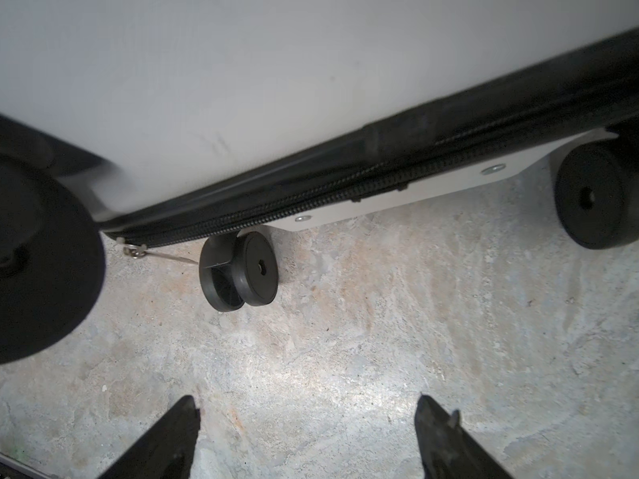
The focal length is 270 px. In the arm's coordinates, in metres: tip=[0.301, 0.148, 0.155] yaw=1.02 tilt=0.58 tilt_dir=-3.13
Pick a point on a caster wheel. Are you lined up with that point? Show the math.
Caster wheel: at (606, 188)
Spot straight below the gripper: (352, 322)
Error right in the picture ≈ 0.142 m
Error up in the picture ≈ 0.086 m
Picture right, in the arm's axes = (cos(yaw), sin(yaw)) = (cos(1.02), sin(1.02)) = (0.523, 0.852)
Picture up, in the arm's axes = (-sin(yaw), cos(yaw)) = (-0.852, 0.523)
Move = error right · picture right + error up · picture up = 0.142 · (0.523, 0.852) + 0.086 · (-0.852, 0.523) = (0.001, 0.166) m
Goal = tip + move = (0.301, 0.148) + (0.001, 0.166) = (0.302, 0.314) m
Distance to move = √(0.001² + 0.166²) = 0.166 m
Lined up (within 0.02 m)? 0.166 ≥ 0.02, so no
